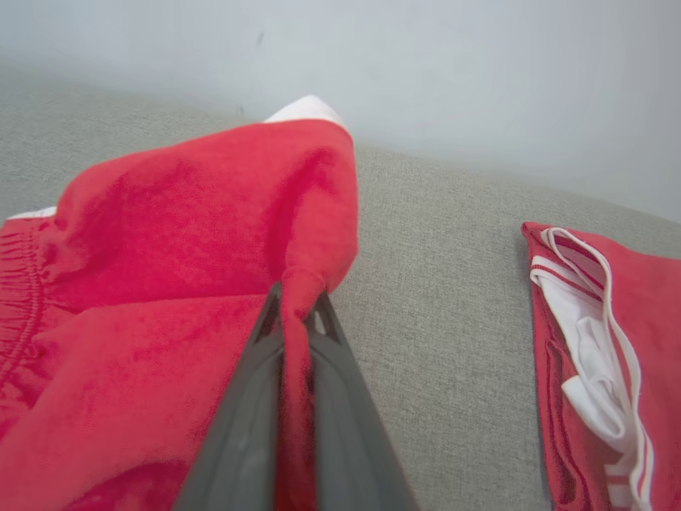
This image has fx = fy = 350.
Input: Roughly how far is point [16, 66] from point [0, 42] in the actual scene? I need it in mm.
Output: about 31 millimeters
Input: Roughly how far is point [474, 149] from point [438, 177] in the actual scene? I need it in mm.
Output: about 175 millimeters
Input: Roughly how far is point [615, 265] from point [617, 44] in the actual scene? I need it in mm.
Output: about 232 millimeters
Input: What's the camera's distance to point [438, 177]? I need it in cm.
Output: about 27.4 centimeters
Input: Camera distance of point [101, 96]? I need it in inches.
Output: about 11.0 inches
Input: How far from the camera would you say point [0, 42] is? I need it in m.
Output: about 0.419 meters
